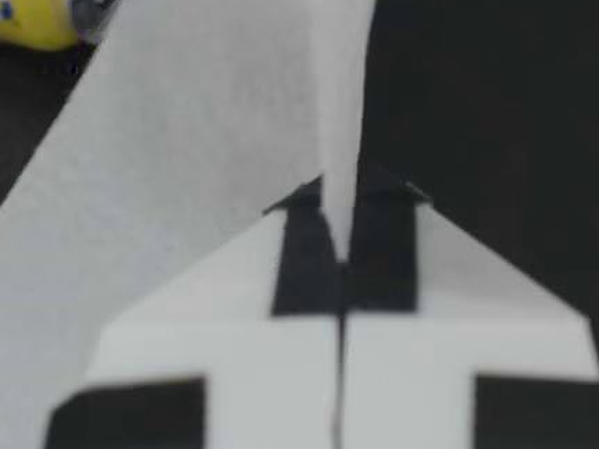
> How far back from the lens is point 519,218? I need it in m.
0.28 m
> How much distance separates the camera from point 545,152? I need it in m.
0.29 m
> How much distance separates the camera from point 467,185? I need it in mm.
287 mm
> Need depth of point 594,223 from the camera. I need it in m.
0.28 m
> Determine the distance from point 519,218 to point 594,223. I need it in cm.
2 cm
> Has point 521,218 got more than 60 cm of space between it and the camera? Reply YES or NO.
NO
